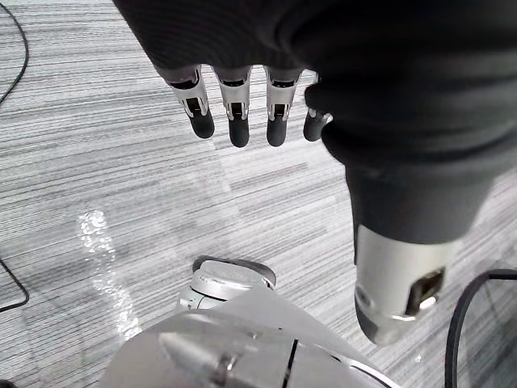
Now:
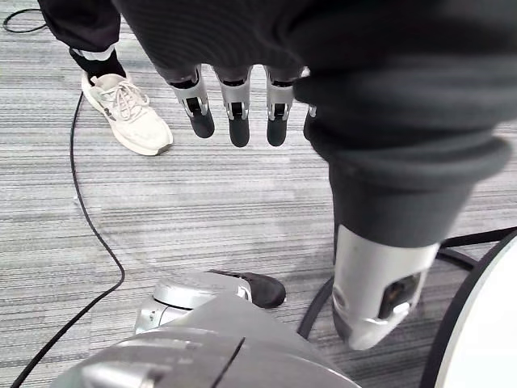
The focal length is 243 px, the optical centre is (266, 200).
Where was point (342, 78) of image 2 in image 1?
on the gripper
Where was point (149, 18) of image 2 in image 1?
on the gripper
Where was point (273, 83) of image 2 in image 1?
on the gripper
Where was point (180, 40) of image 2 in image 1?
on the gripper
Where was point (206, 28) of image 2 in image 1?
on the gripper
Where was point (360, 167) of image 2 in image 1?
on the gripper
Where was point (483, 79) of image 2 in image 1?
on the gripper
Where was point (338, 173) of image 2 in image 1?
on the gripper
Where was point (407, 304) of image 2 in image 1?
on the gripper
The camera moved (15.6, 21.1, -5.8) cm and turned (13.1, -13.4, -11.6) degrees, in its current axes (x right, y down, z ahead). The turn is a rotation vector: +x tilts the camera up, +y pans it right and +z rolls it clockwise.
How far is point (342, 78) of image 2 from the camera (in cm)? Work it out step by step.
Match in image 1: it moves with the camera, so can't triangulate
Depth ≈ 5.2 cm
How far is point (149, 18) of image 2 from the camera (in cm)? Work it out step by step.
Match in image 1: it moves with the camera, so can't triangulate
Depth ≈ 6.7 cm
